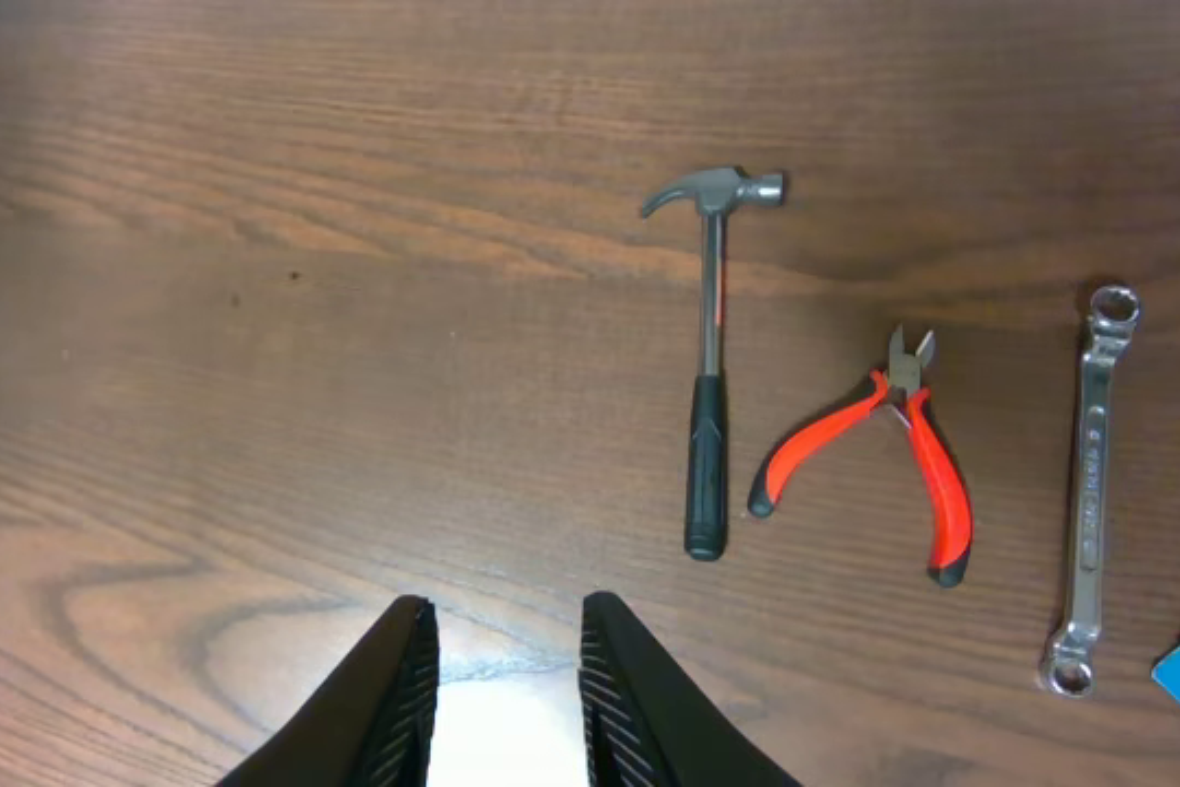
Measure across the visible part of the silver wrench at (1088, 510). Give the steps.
Actual span ≈ 16.7 cm
Opposite edges: (1065, 693), (1117, 288)
Apparent span = √((1117 − 1065)² + (693 − 288)²) = 408 px
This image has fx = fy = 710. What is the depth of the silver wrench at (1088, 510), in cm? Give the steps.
Distance from the camera = focal length × actual span ÷ apparent span = 710 × 16.7 ÷ 408 = 29.1 cm
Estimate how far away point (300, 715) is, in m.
0.06
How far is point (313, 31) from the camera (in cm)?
43.0
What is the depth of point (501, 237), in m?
0.37
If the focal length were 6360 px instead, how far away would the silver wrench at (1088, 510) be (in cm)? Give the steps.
Distance from the camera = focal length × actual span ÷ apparent span = 6360 × 16.7 ÷ 408 = 260.3 cm
